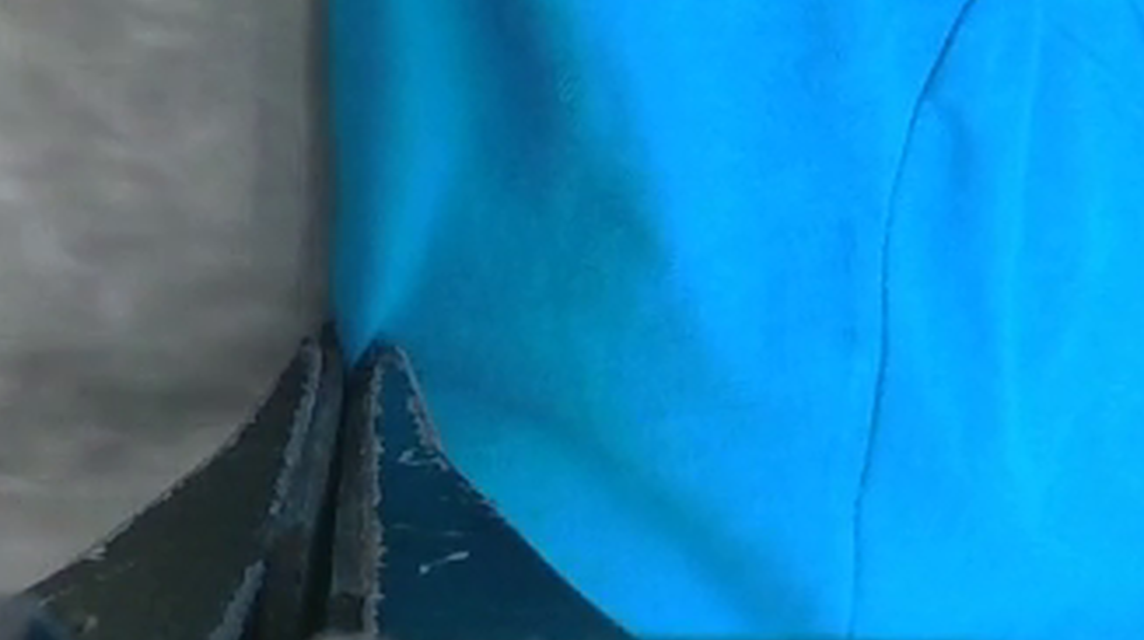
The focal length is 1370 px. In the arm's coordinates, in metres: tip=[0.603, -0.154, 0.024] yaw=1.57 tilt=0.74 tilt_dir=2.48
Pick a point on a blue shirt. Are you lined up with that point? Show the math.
Blue shirt: at (914, 110)
Spot straight below the gripper: (337, 357)
Offset right in the image ≈ 0.085 m
Offset up in the image ≈ 0.020 m
Image right, in the arm's axes = (cos(yaw), sin(yaw)) = (cos(1.57), sin(1.57)) = (0.001, 1.000)
Image up, in the arm's axes = (-sin(yaw), cos(yaw)) = (-1.000, 0.001)
Move = offset right × image right + offset up × image up = 0.085 × (0.001, 1.000) + 0.020 × (-1.000, 0.001) = (-0.020, 0.085) m
Goal = tip + move = (0.603, -0.154) + (-0.020, 0.085) = (0.583, -0.069) m
Distance to move = √((-0.020)² + 0.085²) = 0.087 m
Lined up (within 0.02 m)? 0.087 ≥ 0.02, so no
